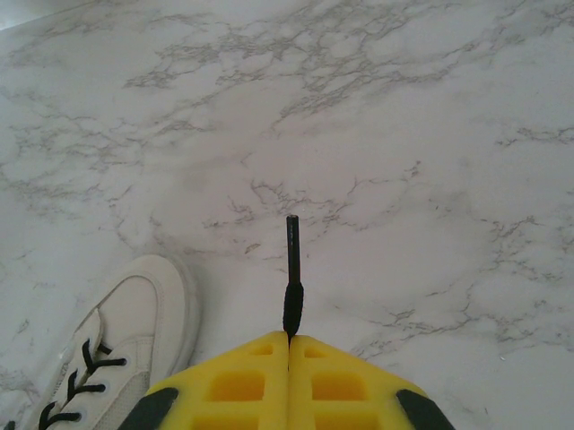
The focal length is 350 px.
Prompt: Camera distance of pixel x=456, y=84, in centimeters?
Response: About 31.6 cm.

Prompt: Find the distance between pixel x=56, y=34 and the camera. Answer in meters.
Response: About 0.471 m.

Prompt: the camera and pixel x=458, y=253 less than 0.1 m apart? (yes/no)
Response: No.

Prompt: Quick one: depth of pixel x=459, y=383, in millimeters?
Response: About 234 mm.

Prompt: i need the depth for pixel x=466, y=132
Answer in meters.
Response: About 0.297 m.

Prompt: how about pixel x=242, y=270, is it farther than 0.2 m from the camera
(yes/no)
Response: Yes.

